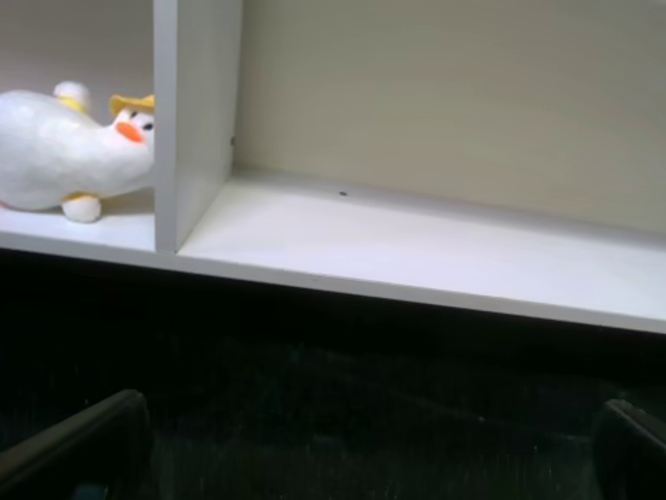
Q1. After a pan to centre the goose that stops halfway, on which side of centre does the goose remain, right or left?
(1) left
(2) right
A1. 1

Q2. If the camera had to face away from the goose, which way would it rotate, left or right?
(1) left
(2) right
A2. 2

